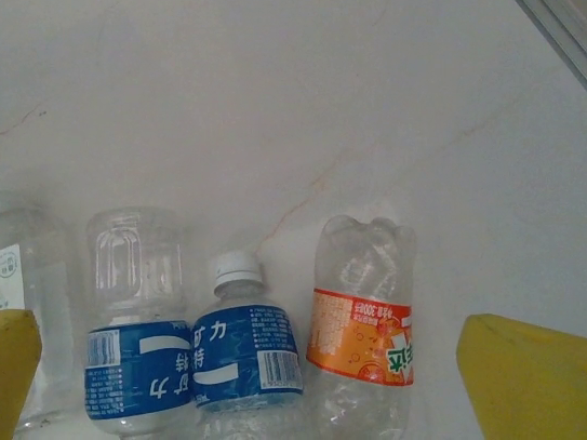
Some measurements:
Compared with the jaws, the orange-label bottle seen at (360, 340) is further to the right in the image.
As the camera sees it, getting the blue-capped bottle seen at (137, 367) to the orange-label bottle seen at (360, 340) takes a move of 119 mm to the right, 18 mm up and 7 mm back.
